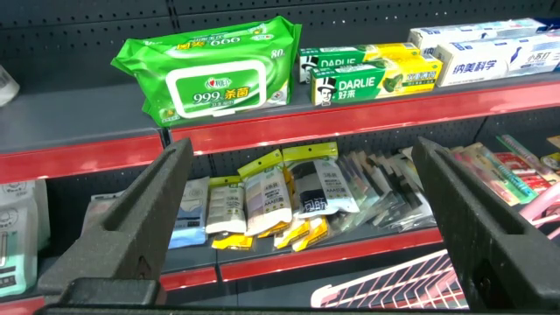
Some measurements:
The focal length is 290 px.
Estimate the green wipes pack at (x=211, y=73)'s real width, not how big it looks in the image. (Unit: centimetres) 10.9 centimetres
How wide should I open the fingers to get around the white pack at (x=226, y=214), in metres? 0.098 metres
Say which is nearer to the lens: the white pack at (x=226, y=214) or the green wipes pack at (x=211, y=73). The green wipes pack
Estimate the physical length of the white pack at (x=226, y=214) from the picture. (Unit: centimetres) 16.7 centimetres
